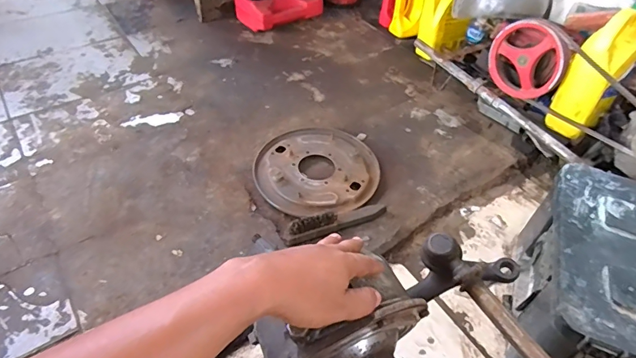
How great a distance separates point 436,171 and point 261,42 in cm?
73.7

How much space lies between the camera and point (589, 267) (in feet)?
2.146

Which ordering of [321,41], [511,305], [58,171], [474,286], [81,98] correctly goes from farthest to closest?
[321,41] > [81,98] > [58,171] > [511,305] > [474,286]

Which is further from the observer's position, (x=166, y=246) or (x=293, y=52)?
(x=293, y=52)

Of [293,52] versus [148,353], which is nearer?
[148,353]

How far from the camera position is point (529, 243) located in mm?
874

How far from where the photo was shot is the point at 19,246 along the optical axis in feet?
2.659

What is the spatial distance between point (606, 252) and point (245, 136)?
2.669 feet

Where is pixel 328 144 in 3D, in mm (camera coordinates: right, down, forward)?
(26, -87, 1064)

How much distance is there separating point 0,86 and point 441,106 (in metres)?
1.197

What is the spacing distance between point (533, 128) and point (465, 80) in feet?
0.710

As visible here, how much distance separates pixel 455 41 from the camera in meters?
1.316

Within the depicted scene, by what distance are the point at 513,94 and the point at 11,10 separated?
1522 mm

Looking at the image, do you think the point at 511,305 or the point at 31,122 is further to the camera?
the point at 31,122

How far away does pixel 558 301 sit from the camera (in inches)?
24.22

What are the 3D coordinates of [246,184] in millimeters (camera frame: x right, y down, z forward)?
(-167, 14, 985)

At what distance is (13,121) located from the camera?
40.08 inches

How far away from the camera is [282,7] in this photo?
4.452 feet

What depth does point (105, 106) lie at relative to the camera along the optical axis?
1117mm

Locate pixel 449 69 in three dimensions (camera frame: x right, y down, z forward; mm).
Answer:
(363, -302, 1157)

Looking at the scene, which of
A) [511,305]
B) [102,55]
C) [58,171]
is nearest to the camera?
[511,305]

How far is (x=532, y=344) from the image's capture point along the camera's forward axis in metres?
0.435

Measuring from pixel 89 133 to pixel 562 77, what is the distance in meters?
1.146
